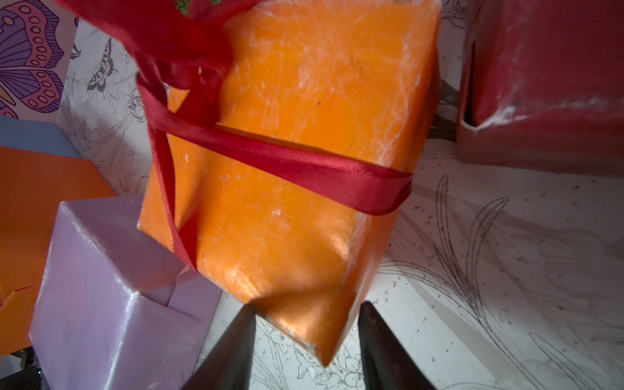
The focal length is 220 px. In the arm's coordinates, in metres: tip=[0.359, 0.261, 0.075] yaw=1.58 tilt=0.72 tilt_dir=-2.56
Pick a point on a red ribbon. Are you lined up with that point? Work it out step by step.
Red ribbon: pixel (280, 162)
Where the gripper would land, going straight down: (307, 315)
Gap right in the image ~ -0.004 m
Gap up in the image ~ 0.060 m
Image right, in the arm's axes = (cos(yaw), sin(yaw)) = (cos(1.58), sin(1.58)) = (-0.009, 1.000)
Image up, in the arm's axes = (-sin(yaw), cos(yaw)) = (-1.000, -0.009)
Move = gap right * image right + gap up * image up = -0.004 * (-0.009, 1.000) + 0.060 * (-1.000, -0.009) = (-0.060, -0.005) m
Target = tip + move = (0.359, 0.261) + (-0.060, -0.005) = (0.299, 0.256) m
Distance to move = sqrt((-0.060)**2 + (-0.005)**2) = 0.060 m
Lined up (within 0.02 m)? 0.060 >= 0.02, so no
